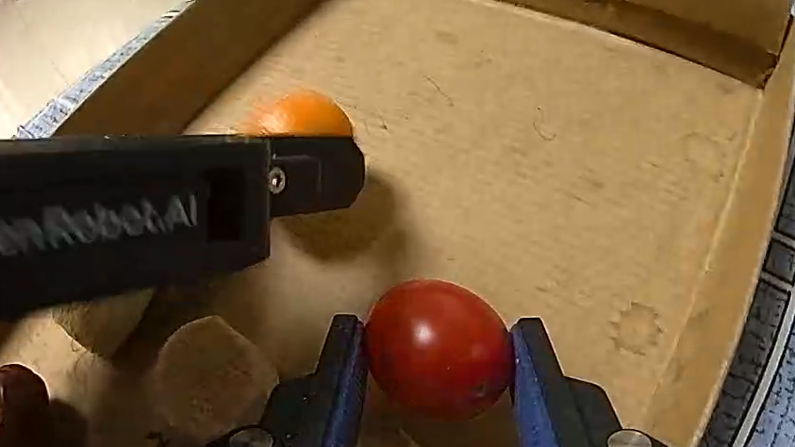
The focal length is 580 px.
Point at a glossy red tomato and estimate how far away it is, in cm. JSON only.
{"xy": [437, 347], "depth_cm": 10.6}
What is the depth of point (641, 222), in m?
0.162
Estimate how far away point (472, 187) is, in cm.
17.9
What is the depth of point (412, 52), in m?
0.221
